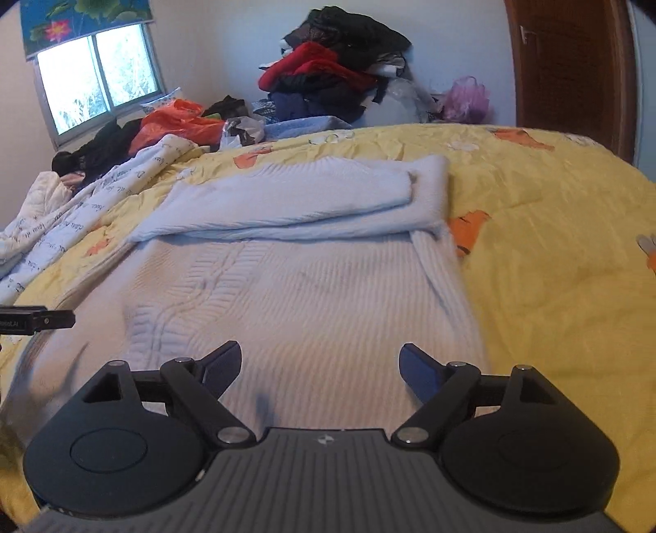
Can you tell how far the surface at <411, 320> is from the camera? (in inches)
7.8
Quick one: depth of the surface at <499, 168>? (in inches)
14.7
The surface at <282, 155> is how far from the camera? (in inches)
22.8
Next: the surface at <389, 309> or the surface at <561, 374>, which is closer to the camera?
surface at <561, 374>
how far away is the surface at <282, 155> from the surface at <561, 374>
(in inches)
22.9
Roughly how far is the surface at <499, 168> from the surface at <411, 320> in the actual scene? (in inches)
12.6
Range to the surface at <366, 409>? (in inches)
6.0
camera to the surface at <451, 74> distance pls
(in inches)
66.7
